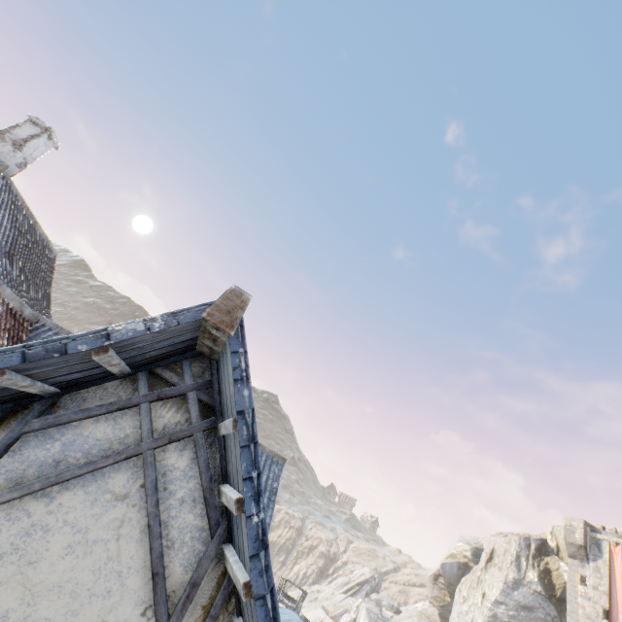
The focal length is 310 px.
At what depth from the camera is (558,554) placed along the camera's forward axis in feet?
93.9

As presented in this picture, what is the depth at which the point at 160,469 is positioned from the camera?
2367mm

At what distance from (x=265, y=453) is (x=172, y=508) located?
7.19 meters

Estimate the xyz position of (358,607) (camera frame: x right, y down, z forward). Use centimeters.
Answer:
(579, 3646, 3819)

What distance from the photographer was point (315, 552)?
5844 cm

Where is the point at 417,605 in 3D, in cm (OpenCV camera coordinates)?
(1313, 3640, 3838)

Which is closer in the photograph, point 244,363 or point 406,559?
point 244,363

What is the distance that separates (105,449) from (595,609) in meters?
35.7

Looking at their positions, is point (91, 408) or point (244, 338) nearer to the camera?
point (244, 338)

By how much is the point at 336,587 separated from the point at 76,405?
59.0 m

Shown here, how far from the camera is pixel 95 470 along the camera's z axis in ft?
7.30

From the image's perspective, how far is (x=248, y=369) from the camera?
6.81 ft

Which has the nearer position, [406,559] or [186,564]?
[186,564]

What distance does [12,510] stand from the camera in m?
2.00

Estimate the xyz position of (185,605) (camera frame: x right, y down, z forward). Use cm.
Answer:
(-85, 200, 211)

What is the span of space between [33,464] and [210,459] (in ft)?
3.80

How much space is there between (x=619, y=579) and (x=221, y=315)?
3514cm

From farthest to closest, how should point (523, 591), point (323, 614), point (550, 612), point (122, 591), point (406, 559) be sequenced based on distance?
point (406, 559) → point (323, 614) → point (523, 591) → point (550, 612) → point (122, 591)

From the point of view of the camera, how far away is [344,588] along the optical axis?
146 feet

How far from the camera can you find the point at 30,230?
1284 cm

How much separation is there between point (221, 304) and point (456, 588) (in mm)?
47657

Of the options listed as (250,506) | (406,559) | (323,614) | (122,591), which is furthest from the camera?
(406,559)

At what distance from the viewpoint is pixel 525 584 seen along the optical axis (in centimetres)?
2697
